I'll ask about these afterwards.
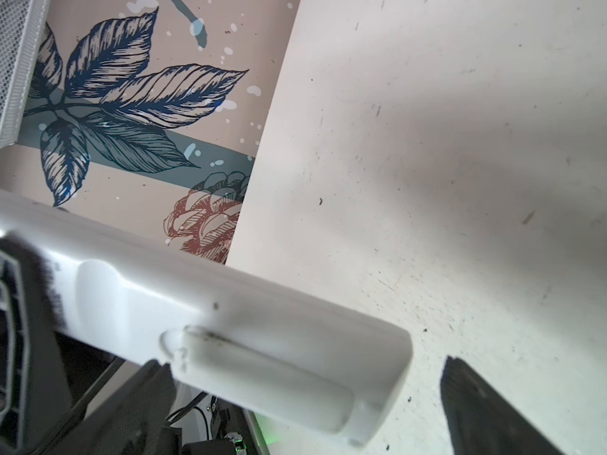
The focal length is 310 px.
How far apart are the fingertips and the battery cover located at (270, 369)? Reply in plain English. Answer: Around 1.2 cm, I'd say.
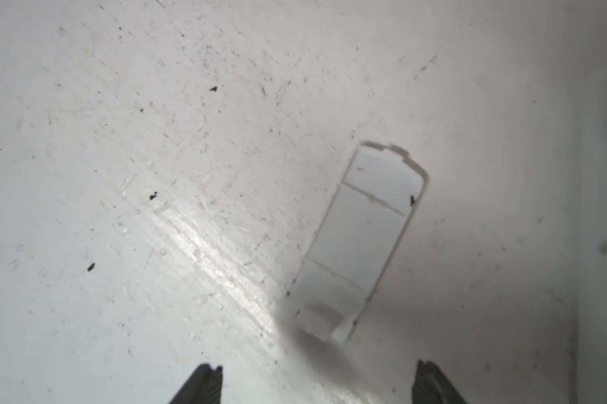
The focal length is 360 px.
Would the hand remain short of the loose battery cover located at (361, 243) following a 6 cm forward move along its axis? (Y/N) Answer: N.
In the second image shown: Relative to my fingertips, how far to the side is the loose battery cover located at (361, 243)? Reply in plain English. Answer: 1.6 cm right or so.
